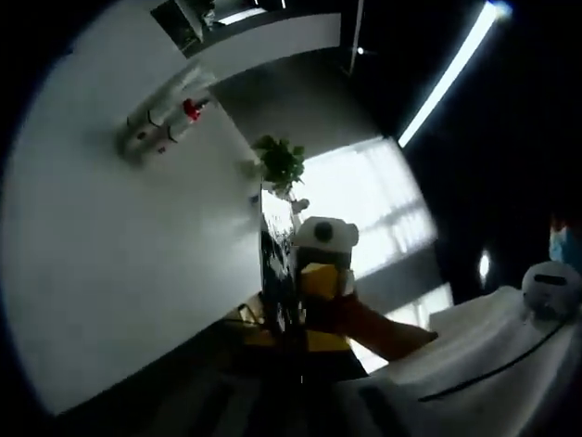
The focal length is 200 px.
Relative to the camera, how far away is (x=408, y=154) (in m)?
2.504

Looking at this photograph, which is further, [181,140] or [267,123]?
[267,123]

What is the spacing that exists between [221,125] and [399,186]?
2458 millimetres

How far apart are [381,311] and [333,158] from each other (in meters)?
2.260

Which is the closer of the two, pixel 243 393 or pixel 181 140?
pixel 243 393

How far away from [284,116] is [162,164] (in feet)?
8.929

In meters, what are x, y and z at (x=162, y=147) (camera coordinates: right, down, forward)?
(-0.213, -0.123, 0.261)

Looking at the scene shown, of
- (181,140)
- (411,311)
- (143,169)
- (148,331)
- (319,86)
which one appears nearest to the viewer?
(148,331)

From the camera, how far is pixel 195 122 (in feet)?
0.920

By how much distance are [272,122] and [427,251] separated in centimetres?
299.2

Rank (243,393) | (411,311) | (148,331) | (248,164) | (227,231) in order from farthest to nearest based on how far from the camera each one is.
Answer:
(411,311) → (248,164) → (227,231) → (148,331) → (243,393)

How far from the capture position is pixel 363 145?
2557mm

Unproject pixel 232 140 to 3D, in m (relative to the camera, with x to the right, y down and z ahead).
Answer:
(-0.346, -0.464, 1.058)

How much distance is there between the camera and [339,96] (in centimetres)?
263.9

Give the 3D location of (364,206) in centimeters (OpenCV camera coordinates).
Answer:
(97.6, -17.4, 248.5)

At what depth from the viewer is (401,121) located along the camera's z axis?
2433 mm

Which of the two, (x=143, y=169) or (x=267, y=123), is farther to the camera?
(x=267, y=123)

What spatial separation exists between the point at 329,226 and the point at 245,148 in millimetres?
1285

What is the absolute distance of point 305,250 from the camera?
233 mm

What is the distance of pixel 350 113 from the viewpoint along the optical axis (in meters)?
2.606

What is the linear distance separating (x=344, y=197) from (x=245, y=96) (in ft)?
7.509

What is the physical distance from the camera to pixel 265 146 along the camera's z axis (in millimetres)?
1136

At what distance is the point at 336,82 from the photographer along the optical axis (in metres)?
2.662
